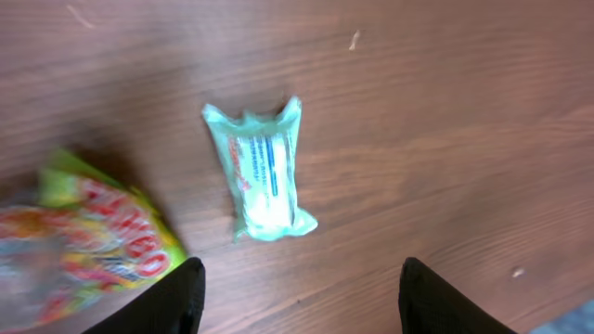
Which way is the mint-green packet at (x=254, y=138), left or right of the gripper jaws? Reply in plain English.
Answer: Relative to the gripper, the mint-green packet at (x=254, y=138) is on the left.
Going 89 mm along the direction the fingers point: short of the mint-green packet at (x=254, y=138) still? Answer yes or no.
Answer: Yes.
